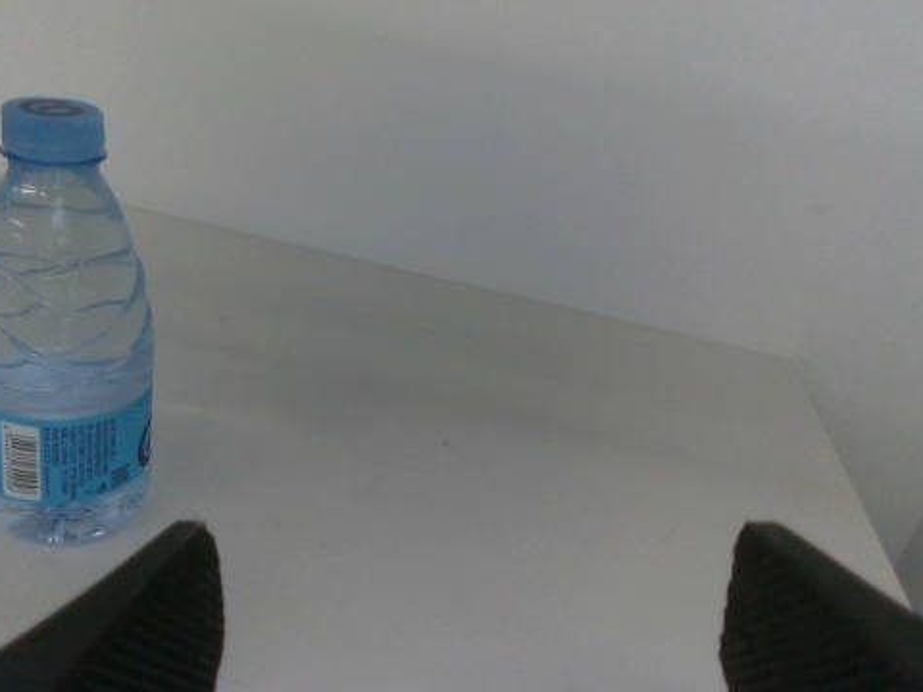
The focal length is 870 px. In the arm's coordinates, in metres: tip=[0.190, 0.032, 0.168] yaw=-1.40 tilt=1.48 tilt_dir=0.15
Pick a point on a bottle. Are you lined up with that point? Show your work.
Bottle: pixel (56, 298)
Going straight down, the gripper lands: below the picture
Offset right in the picture ≈ -0.128 m
Offset up in the picture ≈ 0.186 m
Picture right, in the arm's axes = (cos(yaw), sin(yaw)) = (cos(-1.40), sin(-1.40)) = (0.170, -0.985)
Picture up, in the arm's axes = (-sin(yaw), cos(yaw)) = (0.985, 0.170)
Move = offset right × picture right + offset up × picture up = -0.128 × (0.170, -0.985) + 0.186 × (0.985, 0.170) = (0.161, 0.158) m
Target = tip + move = (0.190, 0.032) + (0.161, 0.158) = (0.351, 0.190) m
Distance to move = √(0.161² + 0.158²) = 0.226 m
Lined up (within 0.02 m)? 0.226 ≥ 0.02, so no
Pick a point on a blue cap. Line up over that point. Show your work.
Blue cap: pixel (52, 125)
Going straight down, the gripper lands: below the picture
Offset right in the picture ≈ -0.132 m
Offset up in the picture ≈ 0.192 m
Picture right, in the arm's axes = (cos(yaw), sin(yaw)) = (cos(-1.40), sin(-1.40)) = (0.170, -0.985)
Picture up, in the arm's axes = (-sin(yaw), cos(yaw)) = (0.985, 0.170)
Move = offset right × picture right + offset up × picture up = -0.132 × (0.170, -0.985) + 0.192 × (0.985, 0.170) = (0.167, 0.163) m
Target = tip + move = (0.190, 0.032) + (0.167, 0.163) = (0.357, 0.195) m
Distance to move = √(0.167² + 0.163²) = 0.233 m
Lined up to begin with (within 0.02 m)? 0.233 ≥ 0.02, so no
